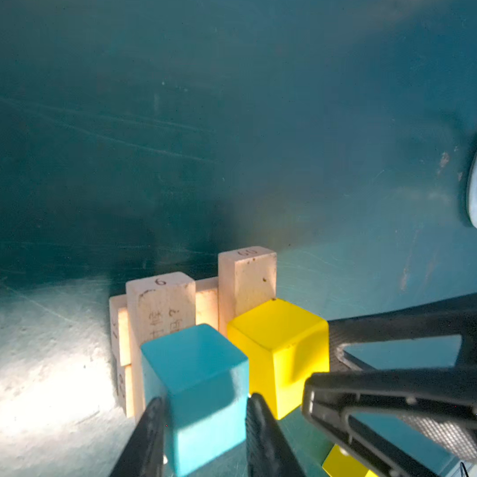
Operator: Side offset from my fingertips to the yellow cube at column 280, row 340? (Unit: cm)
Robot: 3.1 centimetres right
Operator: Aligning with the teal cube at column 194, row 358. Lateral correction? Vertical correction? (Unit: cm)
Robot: 0.2 centimetres left; 0.7 centimetres up
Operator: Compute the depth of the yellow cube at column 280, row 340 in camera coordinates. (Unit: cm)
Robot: 11.6 centimetres
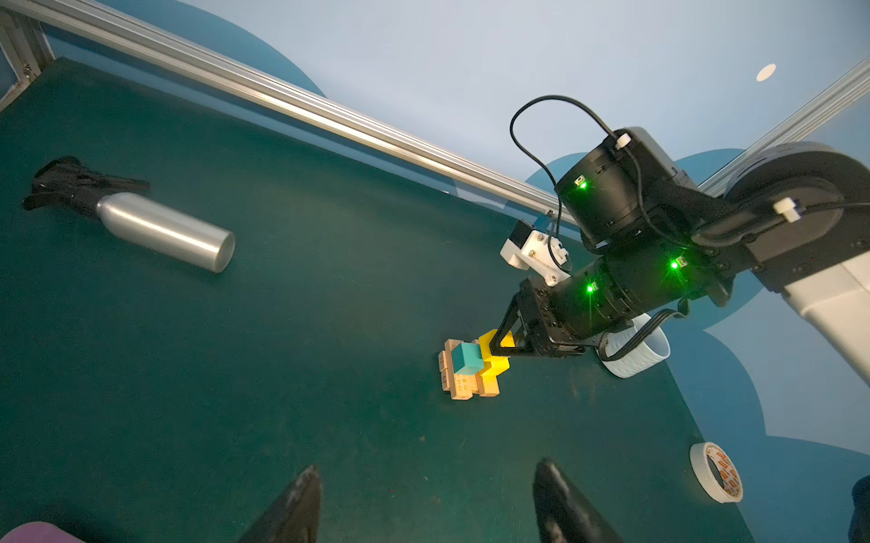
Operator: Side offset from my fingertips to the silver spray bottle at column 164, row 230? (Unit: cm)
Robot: 26.2 centimetres left
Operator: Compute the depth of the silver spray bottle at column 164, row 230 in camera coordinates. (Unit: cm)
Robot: 30.5 centimetres
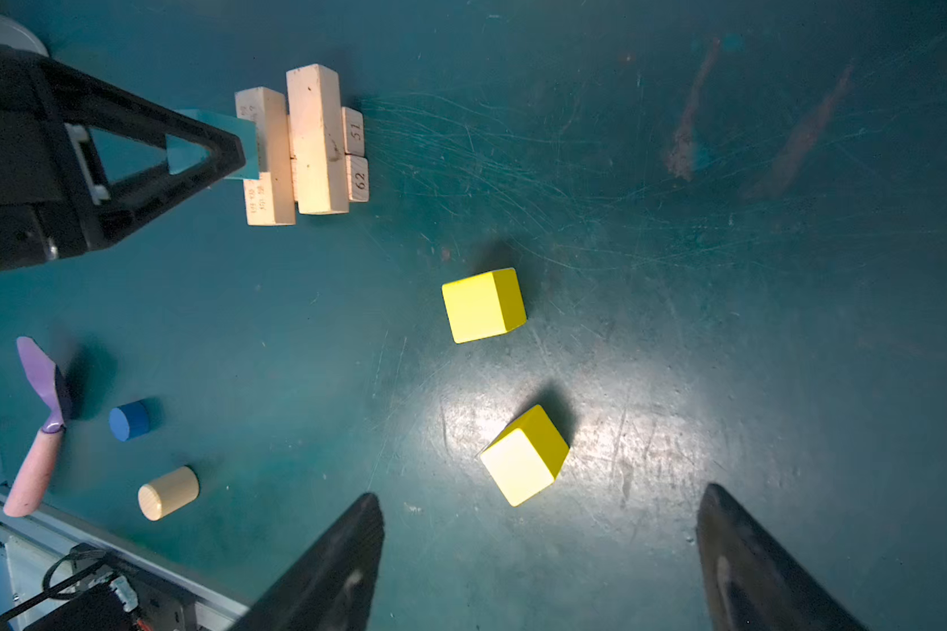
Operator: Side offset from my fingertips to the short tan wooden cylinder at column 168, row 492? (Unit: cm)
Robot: 30.2 centimetres left
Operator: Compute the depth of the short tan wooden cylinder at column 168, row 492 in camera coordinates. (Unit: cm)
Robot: 32.5 centimetres
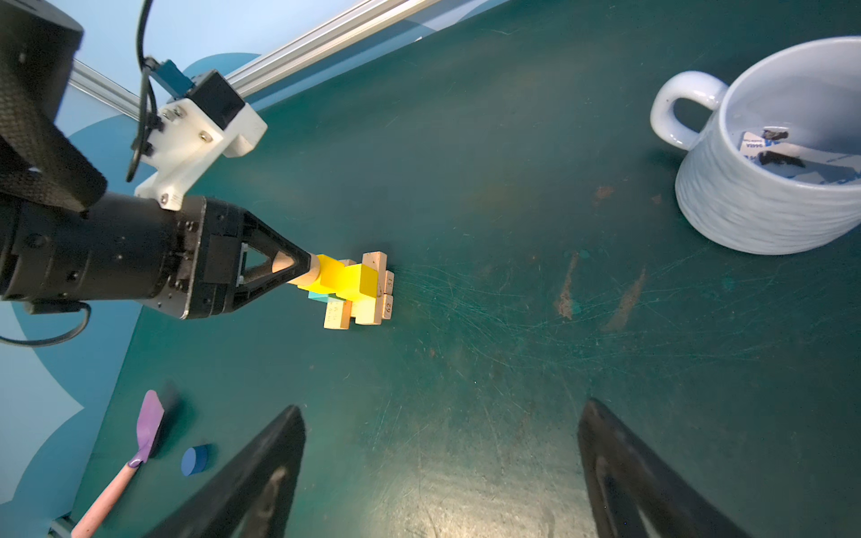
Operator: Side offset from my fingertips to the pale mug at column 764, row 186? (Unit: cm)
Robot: 18.9 centimetres right
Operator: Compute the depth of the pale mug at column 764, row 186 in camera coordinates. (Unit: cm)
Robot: 17.1 centimetres
